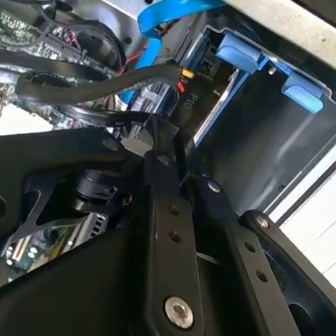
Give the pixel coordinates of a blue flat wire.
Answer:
(169,13)

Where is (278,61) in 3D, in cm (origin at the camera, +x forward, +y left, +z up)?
(14.4, -4.5, 4.3)

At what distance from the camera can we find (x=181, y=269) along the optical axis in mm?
77

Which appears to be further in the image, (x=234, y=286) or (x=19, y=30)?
(x=19, y=30)

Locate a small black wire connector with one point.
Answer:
[197, 96]

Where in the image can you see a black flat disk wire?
[94, 84]

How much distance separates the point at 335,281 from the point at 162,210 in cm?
38.2

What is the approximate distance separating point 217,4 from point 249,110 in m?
0.14

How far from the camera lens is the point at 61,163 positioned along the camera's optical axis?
0.09 meters

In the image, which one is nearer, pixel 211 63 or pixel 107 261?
pixel 107 261

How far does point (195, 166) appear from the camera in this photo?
0.14 meters

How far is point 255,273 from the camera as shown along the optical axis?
0.281 feet

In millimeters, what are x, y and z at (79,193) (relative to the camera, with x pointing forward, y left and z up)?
(107, 27, -8)

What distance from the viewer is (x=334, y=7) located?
114 millimetres

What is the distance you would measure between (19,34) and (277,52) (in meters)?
0.22

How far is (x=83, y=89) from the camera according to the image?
0.425ft

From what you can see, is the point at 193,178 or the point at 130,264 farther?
the point at 193,178

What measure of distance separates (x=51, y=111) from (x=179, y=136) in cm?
19.0

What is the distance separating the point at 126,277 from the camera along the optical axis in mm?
78

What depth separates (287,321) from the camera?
7.7 centimetres
